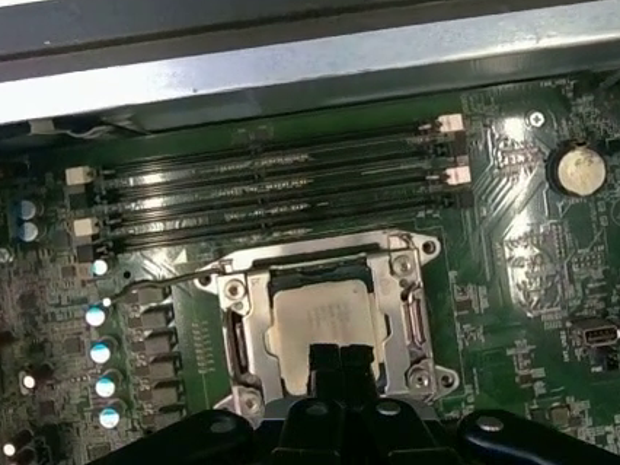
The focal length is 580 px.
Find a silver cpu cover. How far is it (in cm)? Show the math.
Pixel: (342, 290)
Edges: (224, 339), (425, 312)
Size in pixels = sqrt((425 - 224)^2 + (339 - 312)^2) = 203 px
Real size: about 8.2 cm
Distance = focal length * real size / size in pixels = 580 * 8.2 / 203 = 23.4 cm
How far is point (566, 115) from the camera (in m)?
0.242
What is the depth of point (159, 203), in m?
0.239
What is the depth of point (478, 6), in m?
0.093
